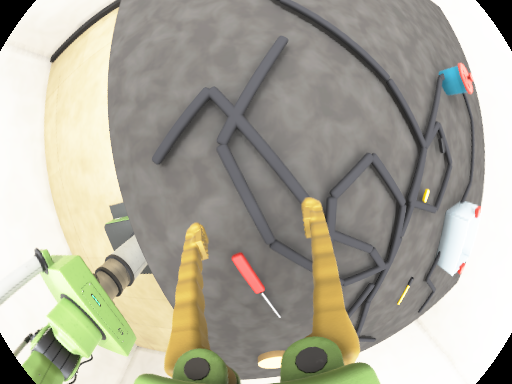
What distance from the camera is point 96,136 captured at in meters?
0.875

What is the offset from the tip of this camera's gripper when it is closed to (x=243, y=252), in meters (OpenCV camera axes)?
(-0.017, 0.067, 0.097)

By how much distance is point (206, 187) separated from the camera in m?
0.245

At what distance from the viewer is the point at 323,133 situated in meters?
0.235

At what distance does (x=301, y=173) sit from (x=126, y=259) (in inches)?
29.59

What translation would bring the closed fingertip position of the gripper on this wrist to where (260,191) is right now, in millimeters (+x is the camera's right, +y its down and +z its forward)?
(9, -30, 78)

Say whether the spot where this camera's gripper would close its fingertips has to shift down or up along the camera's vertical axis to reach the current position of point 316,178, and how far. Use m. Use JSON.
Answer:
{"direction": "up", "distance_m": 0.049}

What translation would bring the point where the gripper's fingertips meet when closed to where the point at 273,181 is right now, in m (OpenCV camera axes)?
(0.027, -0.044, 0.076)

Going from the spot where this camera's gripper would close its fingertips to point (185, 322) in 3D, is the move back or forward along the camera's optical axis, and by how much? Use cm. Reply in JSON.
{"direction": "back", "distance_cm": 11.5}

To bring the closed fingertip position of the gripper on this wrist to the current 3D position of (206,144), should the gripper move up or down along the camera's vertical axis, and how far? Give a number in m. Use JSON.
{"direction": "up", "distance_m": 0.096}

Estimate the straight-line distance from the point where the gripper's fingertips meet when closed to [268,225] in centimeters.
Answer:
7.8

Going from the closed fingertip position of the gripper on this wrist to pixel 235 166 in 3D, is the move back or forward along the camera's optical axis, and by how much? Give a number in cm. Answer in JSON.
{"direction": "forward", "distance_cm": 5.0}

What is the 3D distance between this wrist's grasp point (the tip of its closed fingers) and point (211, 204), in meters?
0.102

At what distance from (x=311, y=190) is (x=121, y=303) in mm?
2124

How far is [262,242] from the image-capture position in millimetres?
266

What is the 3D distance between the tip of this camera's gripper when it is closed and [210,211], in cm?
10.4

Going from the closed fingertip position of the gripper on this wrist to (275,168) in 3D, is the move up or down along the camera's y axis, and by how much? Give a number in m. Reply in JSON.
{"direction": "up", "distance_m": 0.060}

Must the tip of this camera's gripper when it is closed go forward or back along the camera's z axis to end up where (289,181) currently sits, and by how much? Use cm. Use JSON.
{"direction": "forward", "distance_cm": 5.6}

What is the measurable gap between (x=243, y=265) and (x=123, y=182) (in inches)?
9.55

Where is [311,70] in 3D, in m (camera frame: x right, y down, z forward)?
(0.084, -0.184, 0.213)
